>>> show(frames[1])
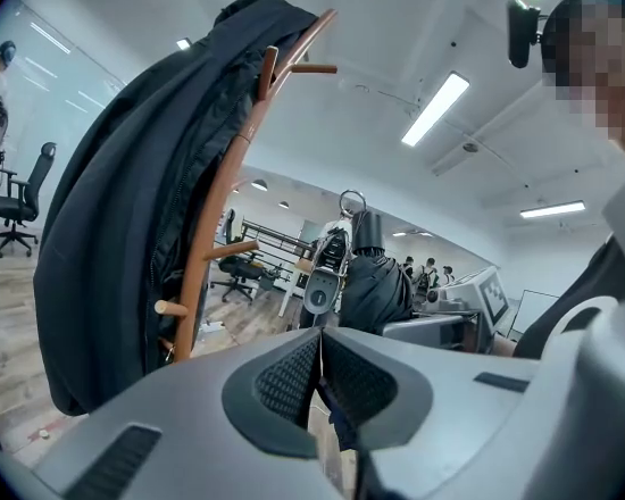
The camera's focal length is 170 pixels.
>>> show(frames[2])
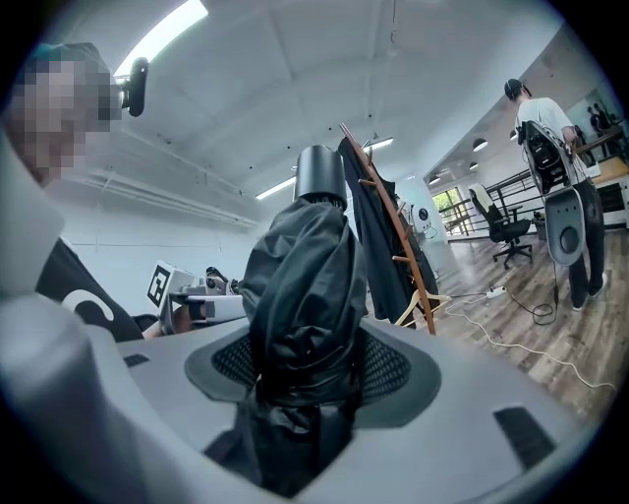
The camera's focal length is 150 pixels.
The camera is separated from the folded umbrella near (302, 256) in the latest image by 0.09 meters.
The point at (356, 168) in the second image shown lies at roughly 0.75 meters from the camera.
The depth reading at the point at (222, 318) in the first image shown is 1.72 meters.
